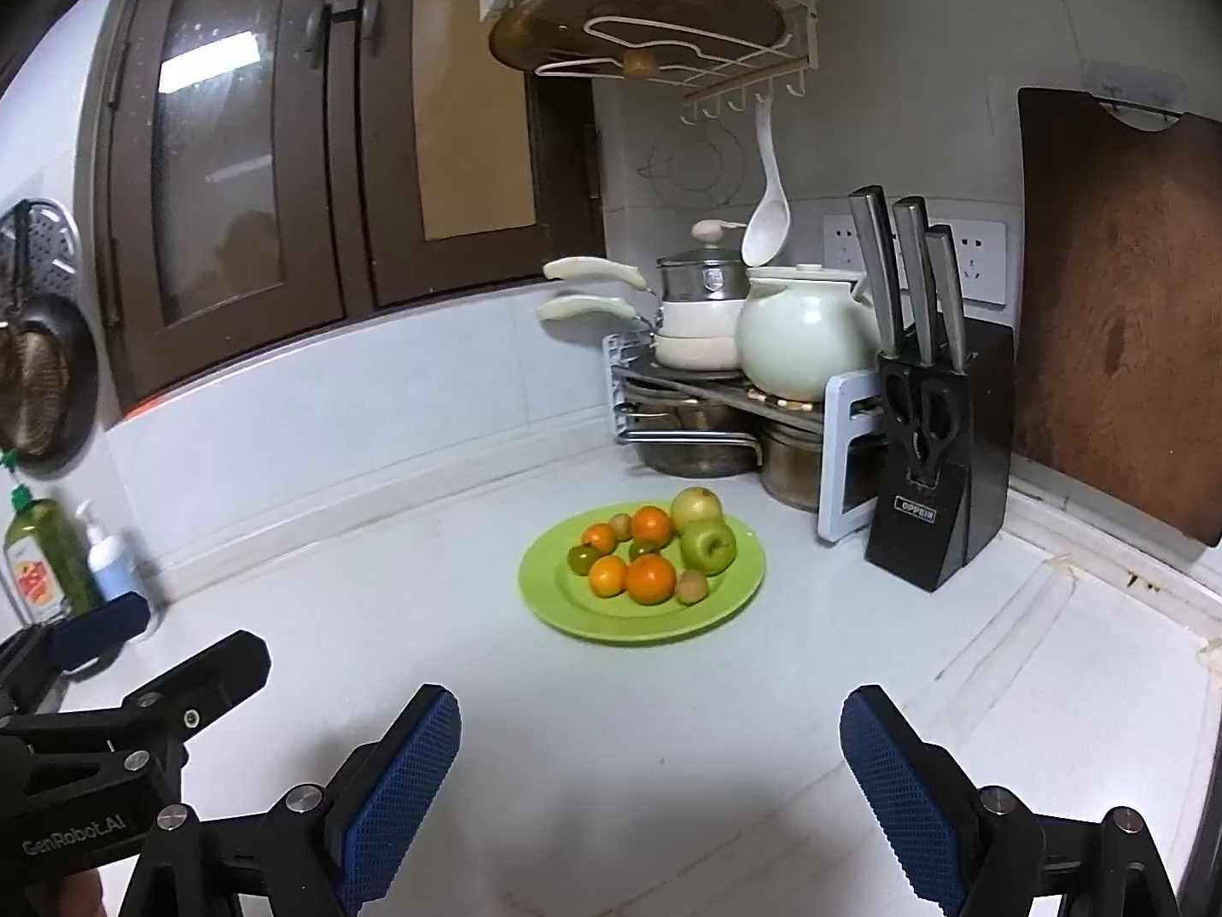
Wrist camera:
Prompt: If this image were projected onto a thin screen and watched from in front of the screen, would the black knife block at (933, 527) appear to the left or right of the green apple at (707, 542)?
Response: right

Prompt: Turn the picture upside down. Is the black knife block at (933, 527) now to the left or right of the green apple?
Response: left

